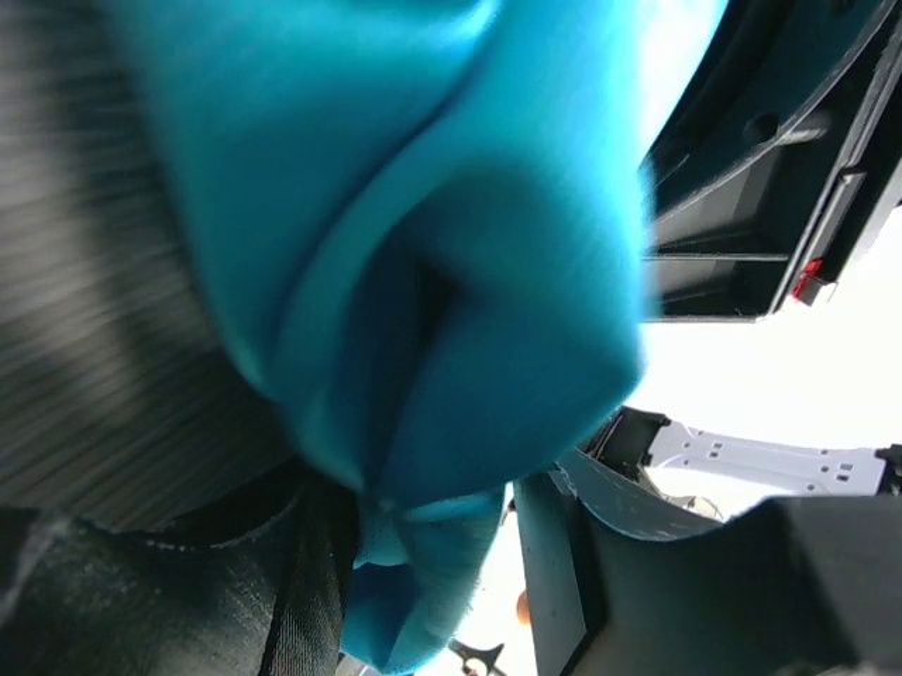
- the cloth seen at [409, 183] from gripper fingertips: 8.7 centimeters
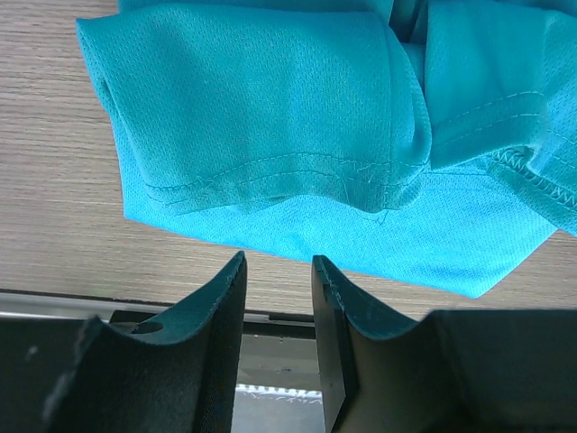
- the turquoise cloth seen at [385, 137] from gripper fingertips: 6.6 centimeters
